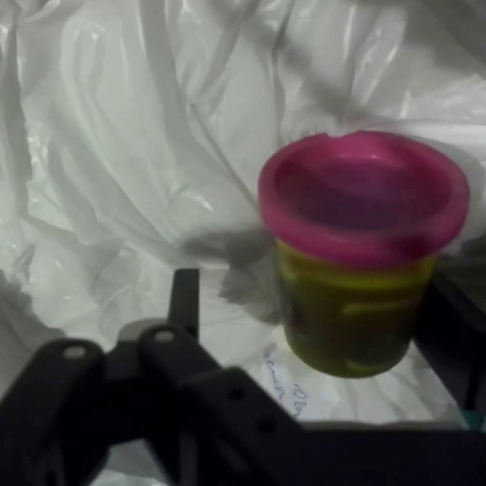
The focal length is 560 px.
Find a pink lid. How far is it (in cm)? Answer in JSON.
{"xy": [363, 194], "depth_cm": 14.5}
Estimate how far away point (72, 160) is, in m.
0.182
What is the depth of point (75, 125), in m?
0.176
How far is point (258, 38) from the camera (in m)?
0.151
